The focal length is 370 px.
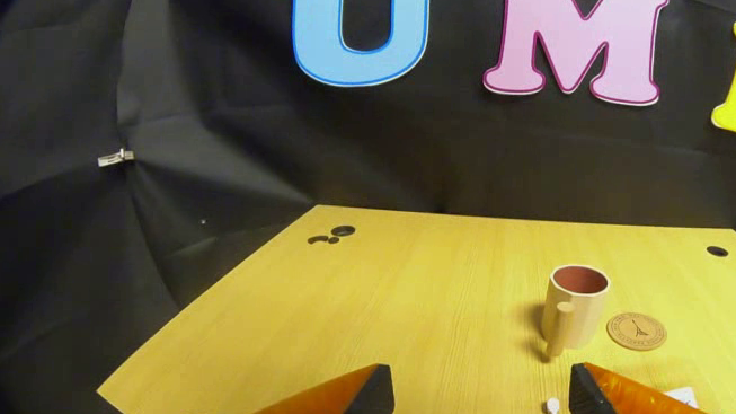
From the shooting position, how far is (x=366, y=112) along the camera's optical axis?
0.730 meters

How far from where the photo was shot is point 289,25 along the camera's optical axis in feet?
2.140

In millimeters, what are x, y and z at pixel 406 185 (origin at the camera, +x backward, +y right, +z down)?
(-793, 83, -53)

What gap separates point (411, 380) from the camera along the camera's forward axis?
37.7cm

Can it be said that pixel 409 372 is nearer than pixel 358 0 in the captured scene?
Yes

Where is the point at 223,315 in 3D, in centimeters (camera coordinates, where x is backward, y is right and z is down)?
(-51.9, -24.0, 18.4)

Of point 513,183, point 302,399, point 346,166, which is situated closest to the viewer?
point 302,399

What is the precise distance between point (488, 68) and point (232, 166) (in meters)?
0.615

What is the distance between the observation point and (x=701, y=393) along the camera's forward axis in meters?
0.230

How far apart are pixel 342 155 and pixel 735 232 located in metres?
0.982

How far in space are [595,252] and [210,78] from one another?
93.9 centimetres

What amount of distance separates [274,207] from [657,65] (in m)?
0.919

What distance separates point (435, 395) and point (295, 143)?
25.14 inches

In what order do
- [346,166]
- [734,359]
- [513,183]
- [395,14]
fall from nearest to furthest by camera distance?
[734,359], [395,14], [513,183], [346,166]

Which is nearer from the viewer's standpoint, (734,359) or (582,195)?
(734,359)

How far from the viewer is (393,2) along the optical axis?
585 mm

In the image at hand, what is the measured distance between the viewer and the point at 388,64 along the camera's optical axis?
64.6 cm

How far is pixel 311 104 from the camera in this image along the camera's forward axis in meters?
0.745

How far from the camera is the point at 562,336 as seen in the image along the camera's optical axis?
0.338m

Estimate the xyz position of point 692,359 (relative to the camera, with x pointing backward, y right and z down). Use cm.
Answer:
(-28.4, 39.5, 23.5)

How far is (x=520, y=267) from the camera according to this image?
57.2 centimetres

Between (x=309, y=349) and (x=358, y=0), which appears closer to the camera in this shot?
(x=309, y=349)

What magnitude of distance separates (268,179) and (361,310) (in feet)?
1.544
